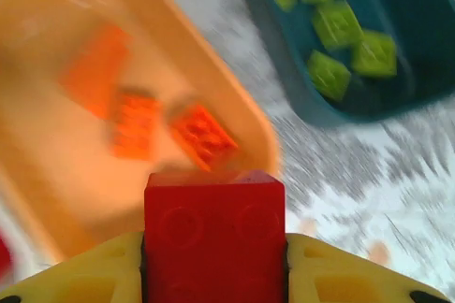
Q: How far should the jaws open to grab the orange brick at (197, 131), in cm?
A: 3.4 centimetres
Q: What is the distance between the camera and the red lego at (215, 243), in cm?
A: 7.9 centimetres
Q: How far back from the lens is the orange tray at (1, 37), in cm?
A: 29.4 centimetres
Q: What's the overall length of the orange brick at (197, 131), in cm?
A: 5.0 centimetres
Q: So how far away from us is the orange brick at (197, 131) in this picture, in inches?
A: 11.3 inches
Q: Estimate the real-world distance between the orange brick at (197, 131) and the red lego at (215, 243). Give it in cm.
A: 21.0 centimetres
